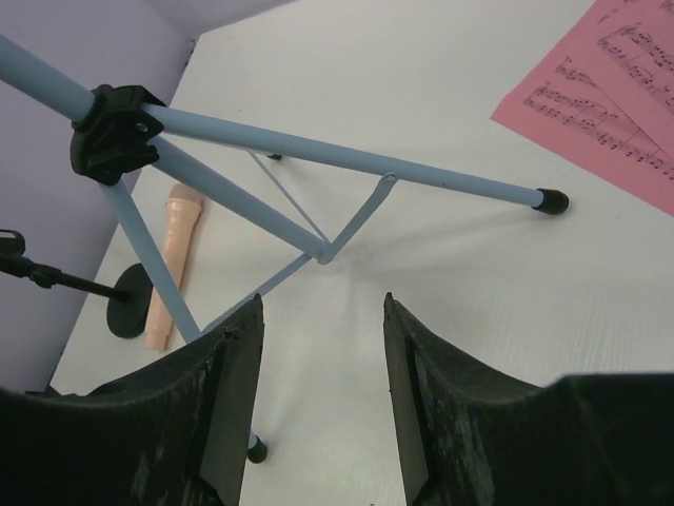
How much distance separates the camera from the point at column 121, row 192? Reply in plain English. From the viewpoint of this photo, the point at column 121, row 192 is 0.247m away.
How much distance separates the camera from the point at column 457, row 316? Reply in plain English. From the viewpoint of this photo, the point at column 457, row 316 is 0.355m away.
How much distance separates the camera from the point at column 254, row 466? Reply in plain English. From the viewpoint of this photo, the point at column 254, row 466 is 0.407m away.
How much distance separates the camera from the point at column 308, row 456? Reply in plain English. From the viewpoint of this photo, the point at column 308, row 456 is 0.385m away.
